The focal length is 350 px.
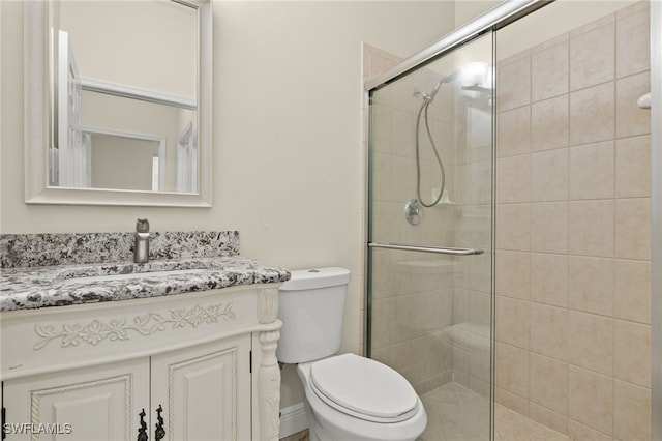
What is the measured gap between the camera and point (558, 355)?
176cm

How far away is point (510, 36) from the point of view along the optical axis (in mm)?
2033

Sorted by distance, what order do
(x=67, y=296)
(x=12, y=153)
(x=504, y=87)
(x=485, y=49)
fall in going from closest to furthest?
(x=67, y=296), (x=12, y=153), (x=485, y=49), (x=504, y=87)

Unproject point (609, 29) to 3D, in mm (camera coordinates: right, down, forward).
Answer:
(1278, -875, 1605)

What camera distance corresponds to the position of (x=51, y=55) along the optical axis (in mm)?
1146

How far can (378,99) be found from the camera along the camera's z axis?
187cm

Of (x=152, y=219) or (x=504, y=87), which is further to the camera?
(x=504, y=87)

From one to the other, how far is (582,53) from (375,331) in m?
1.73

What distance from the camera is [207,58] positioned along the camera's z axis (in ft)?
4.58

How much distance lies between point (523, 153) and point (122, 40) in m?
1.95

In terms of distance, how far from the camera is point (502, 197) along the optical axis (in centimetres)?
202

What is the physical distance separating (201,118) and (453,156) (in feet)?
3.41

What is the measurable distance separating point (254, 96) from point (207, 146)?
33 cm

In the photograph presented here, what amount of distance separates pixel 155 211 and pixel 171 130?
32 cm

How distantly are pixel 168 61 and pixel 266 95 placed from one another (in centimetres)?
41

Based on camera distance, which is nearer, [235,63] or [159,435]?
[159,435]

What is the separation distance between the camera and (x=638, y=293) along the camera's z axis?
4.91 ft

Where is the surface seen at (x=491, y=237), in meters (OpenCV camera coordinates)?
(0.60, 0.06, 1.31)

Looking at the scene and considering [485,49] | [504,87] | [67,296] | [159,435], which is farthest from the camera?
[504,87]

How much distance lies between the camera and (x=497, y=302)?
2035 millimetres

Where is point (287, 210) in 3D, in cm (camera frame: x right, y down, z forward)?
(-20, -5, 163)

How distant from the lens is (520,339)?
1923 millimetres

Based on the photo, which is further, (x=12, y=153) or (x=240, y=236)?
(x=240, y=236)
